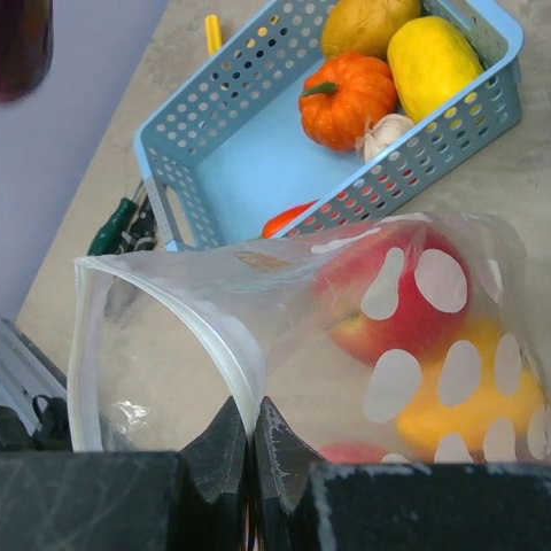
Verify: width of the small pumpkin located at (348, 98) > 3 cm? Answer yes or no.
Yes.
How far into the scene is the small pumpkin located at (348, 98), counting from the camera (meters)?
About 0.402 m.
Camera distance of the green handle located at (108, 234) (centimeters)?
About 58.7 cm.
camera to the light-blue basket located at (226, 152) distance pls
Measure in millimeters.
About 535 mm.
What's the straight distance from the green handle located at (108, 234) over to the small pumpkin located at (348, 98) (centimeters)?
About 32.5 cm.
